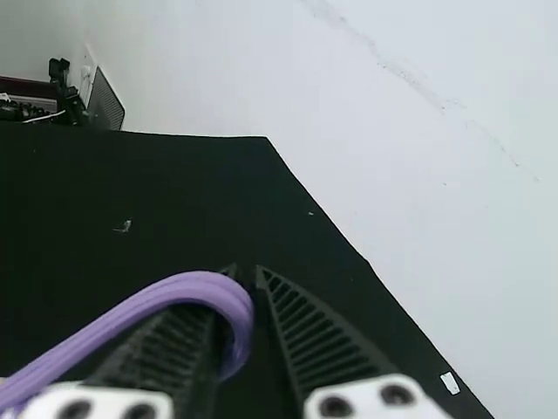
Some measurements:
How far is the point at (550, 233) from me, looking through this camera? 0.350 m or so.
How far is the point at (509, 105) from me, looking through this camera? 0.359 m or so.
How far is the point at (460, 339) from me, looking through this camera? 0.415 m or so.
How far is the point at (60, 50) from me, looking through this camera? 1.315 m or so.
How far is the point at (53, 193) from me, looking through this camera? 0.372 m or so.
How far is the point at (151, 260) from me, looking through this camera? 0.364 m or so.
